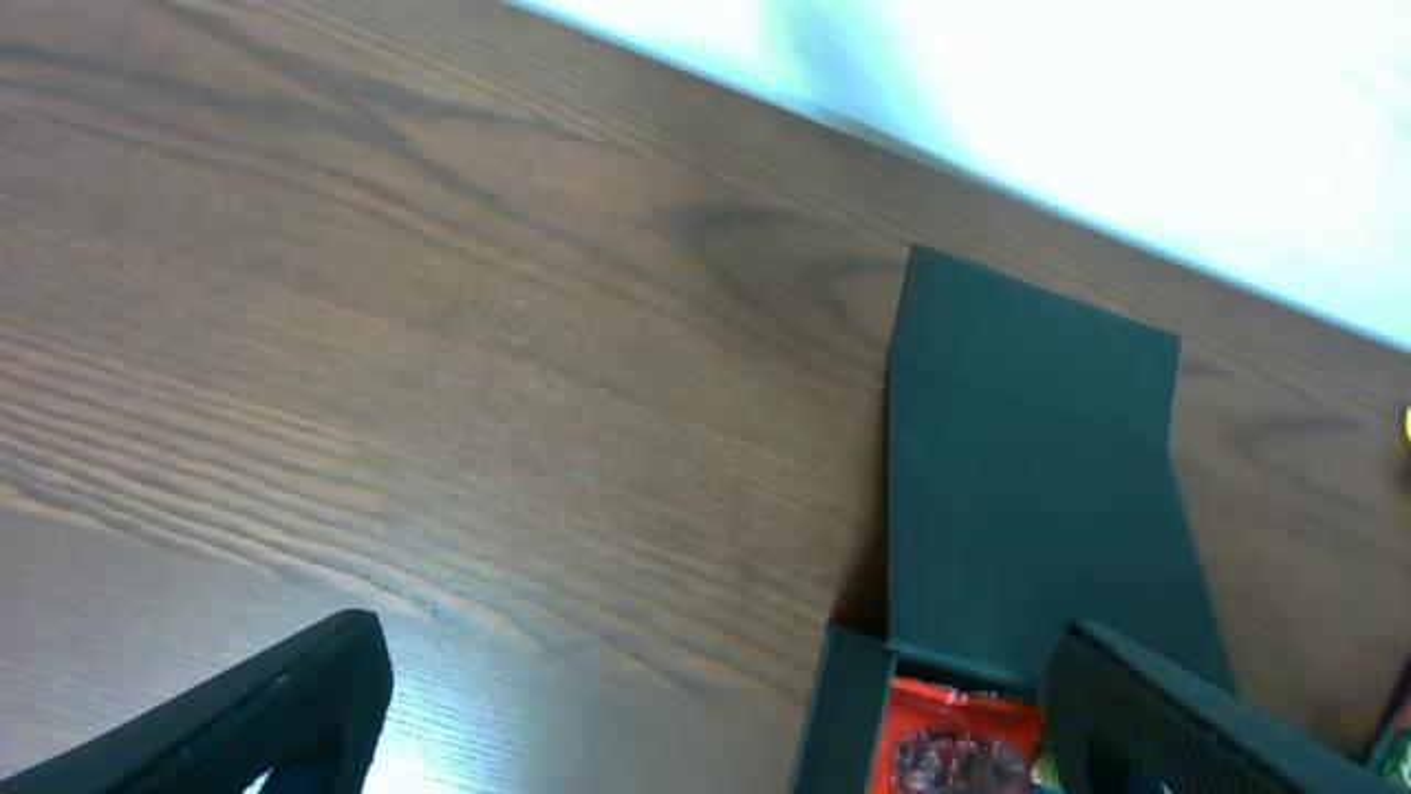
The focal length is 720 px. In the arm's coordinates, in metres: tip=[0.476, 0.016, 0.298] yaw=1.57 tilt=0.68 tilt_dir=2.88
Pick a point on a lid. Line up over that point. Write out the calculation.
Lid: at (1037, 519)
Going straight down, the gripper lands at: (591, 567)
Gap right in the image ≈ 0.243 m
Gap up in the image ≈ 0.029 m
Image right, in the arm's axes = (cos(yaw), sin(yaw)) = (cos(1.57), sin(1.57)) = (0.001, 1.000)
Image up, in the arm's axes = (-sin(yaw), cos(yaw)) = (-1.000, 0.001)
Move = gap right × image right + gap up × image up = 0.243 × (0.001, 1.000) + 0.029 × (-1.000, 0.001) = (-0.029, 0.243) m
Target = tip + move = (0.476, 0.016) + (-0.029, 0.243) = (0.447, 0.259) m
Length of the move = √((-0.029)² + 0.243²) = 0.245 m
Already lined up (within 0.02 m)? 0.245 ≥ 0.02, so no
